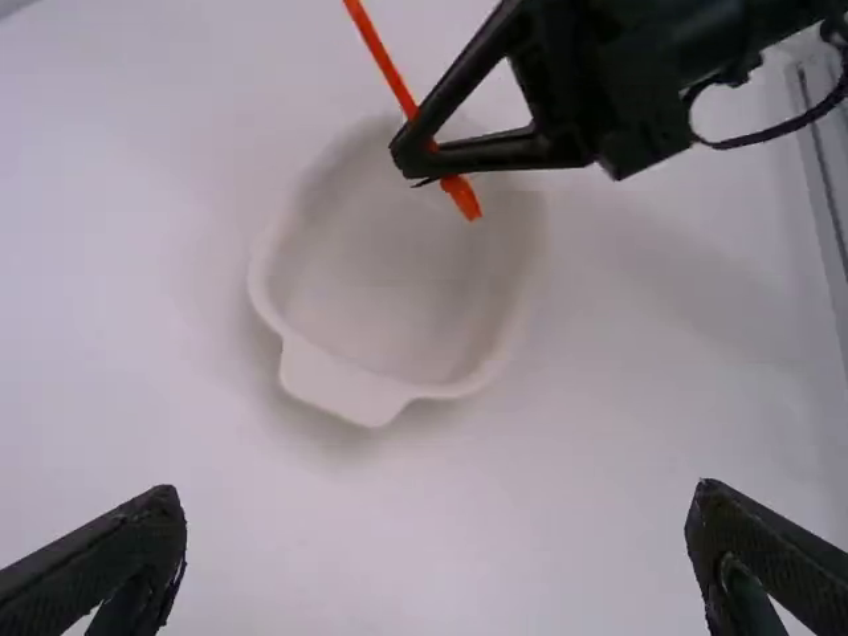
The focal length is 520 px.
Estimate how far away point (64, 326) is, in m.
0.254
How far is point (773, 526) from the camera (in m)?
0.073
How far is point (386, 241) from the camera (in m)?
0.333
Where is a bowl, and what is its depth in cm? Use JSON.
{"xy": [391, 305], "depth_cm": 30.8}
